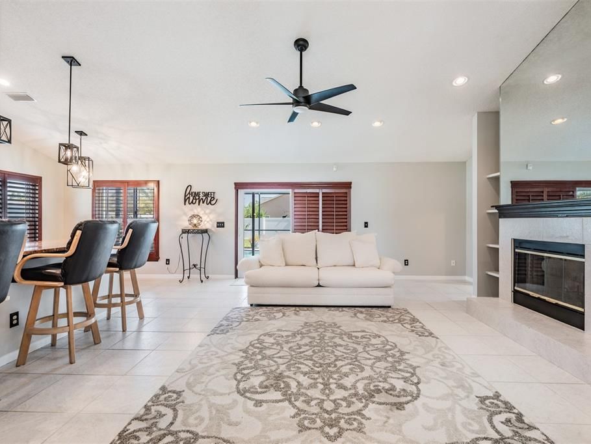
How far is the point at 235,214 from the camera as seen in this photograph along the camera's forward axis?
5973 millimetres

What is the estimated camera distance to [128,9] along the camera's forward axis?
2.48 m

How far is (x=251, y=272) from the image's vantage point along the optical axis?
393 cm

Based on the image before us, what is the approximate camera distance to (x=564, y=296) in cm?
249

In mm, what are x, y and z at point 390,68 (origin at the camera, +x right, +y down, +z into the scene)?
(1056, -1704, 3084)

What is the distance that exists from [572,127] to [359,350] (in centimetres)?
274

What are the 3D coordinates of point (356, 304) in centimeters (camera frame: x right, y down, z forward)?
(84, 112, 381)

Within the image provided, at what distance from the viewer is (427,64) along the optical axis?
3000mm

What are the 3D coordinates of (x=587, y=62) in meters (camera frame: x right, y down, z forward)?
(2.42, -1.32, 2.27)

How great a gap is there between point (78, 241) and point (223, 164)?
4092mm

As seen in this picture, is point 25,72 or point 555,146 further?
point 25,72

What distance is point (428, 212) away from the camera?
5721 millimetres

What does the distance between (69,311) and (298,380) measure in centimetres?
190

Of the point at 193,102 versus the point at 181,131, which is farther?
the point at 181,131

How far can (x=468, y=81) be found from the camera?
325 centimetres

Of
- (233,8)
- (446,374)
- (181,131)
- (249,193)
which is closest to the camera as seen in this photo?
(446,374)

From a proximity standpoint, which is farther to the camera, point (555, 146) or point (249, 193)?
point (249, 193)

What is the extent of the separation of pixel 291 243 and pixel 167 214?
3159 millimetres

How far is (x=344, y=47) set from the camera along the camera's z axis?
2.81m

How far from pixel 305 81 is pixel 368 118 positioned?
4.20 feet

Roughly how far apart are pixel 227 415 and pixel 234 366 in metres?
0.58

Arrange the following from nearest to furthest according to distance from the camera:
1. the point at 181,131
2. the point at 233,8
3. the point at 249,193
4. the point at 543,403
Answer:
the point at 543,403, the point at 233,8, the point at 181,131, the point at 249,193

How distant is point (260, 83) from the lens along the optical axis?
3391 mm
